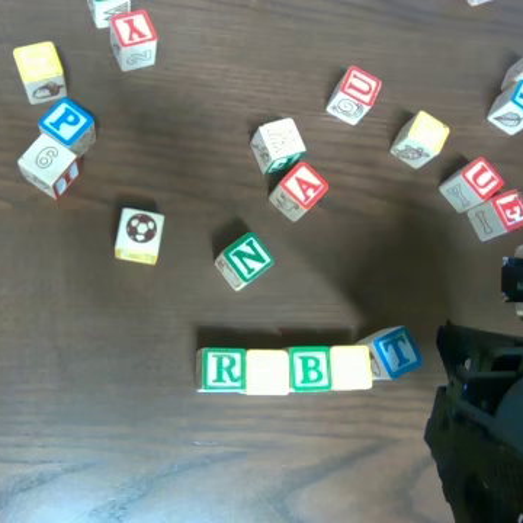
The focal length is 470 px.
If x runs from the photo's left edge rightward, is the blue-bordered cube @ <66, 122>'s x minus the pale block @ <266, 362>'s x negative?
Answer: Yes.
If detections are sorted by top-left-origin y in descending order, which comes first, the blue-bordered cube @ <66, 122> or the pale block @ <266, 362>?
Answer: The pale block.
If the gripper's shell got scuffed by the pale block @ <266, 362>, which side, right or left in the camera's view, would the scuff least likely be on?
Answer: Left.
